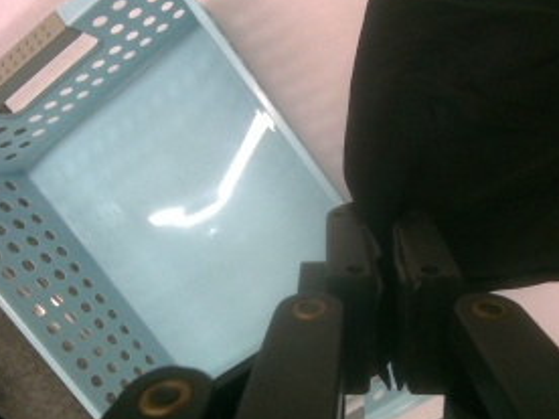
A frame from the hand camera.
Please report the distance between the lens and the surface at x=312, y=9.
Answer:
The surface at x=312, y=9 sits about 0.304 m away.
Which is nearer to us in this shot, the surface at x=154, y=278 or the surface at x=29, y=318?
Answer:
Pretty sure it's the surface at x=29, y=318.
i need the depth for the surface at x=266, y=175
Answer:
Around 0.329 m.
